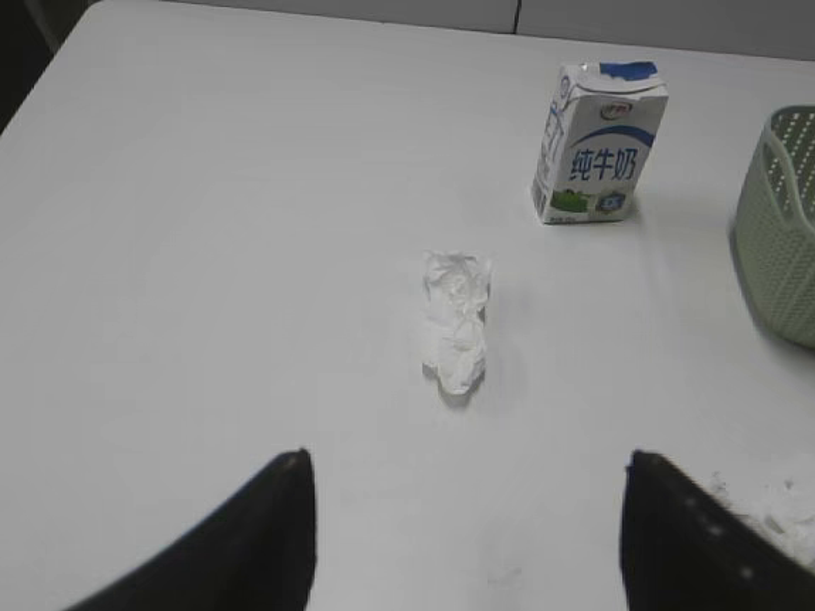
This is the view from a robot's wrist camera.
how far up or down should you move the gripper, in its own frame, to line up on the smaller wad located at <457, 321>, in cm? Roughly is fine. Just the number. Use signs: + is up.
-8
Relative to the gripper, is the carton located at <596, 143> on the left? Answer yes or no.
No
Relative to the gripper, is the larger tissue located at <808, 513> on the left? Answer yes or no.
No
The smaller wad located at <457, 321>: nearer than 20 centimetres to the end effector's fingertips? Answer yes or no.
No
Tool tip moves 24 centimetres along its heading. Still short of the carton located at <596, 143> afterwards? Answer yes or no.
Yes
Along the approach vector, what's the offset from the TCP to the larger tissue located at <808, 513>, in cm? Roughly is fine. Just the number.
20
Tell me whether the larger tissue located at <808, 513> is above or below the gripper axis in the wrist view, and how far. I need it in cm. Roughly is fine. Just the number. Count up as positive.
-15
